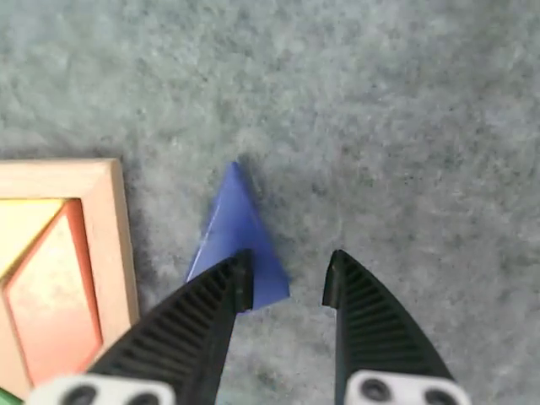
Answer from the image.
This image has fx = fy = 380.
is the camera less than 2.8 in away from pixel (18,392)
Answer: No
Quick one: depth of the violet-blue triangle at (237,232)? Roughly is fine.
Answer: 5 in
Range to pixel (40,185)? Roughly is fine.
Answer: 4 in
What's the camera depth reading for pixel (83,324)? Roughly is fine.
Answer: 5 in
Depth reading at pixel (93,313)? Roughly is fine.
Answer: 5 in
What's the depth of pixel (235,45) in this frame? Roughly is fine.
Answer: 5 in
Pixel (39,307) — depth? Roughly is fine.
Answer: 5 in
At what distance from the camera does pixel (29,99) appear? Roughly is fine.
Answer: 5 in
